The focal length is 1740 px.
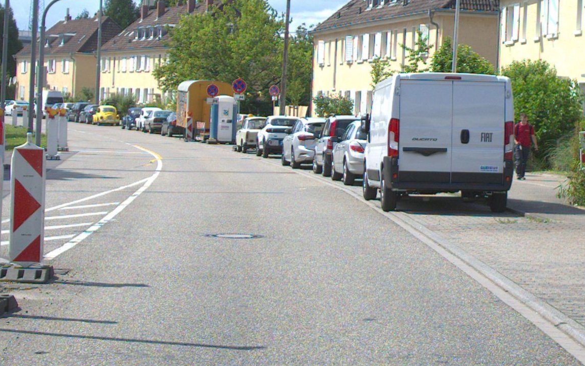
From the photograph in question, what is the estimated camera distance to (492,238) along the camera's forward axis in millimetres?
22087

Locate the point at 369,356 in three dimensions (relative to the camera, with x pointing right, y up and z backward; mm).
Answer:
(493, -1104, -11179)

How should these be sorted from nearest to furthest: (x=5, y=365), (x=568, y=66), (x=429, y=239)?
(x=5, y=365), (x=429, y=239), (x=568, y=66)

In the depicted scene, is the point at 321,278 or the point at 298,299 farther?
the point at 321,278

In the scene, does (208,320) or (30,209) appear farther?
(30,209)

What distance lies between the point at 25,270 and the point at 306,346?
15.1 feet

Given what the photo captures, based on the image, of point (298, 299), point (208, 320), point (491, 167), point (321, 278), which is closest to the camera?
point (208, 320)

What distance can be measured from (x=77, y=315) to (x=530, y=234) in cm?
1084

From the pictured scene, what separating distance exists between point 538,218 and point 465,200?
2027mm

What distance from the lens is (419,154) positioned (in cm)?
2732

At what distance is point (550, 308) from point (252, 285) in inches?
114

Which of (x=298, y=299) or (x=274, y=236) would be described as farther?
(x=274, y=236)

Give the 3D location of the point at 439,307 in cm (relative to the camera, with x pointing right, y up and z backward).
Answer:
(120, -101, -1420)

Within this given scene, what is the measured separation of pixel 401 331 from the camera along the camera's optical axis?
1245 cm

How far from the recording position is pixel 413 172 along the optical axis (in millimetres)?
27141

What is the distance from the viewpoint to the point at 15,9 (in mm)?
12950

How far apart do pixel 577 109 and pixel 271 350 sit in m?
39.8

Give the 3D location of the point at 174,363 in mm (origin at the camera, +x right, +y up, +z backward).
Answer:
(-724, -1099, -10689)

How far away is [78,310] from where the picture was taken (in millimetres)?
13399

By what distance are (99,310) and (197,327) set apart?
124 cm

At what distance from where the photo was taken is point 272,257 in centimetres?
1879

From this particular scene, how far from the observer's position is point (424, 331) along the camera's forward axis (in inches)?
490

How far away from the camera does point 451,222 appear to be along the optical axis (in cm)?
2548
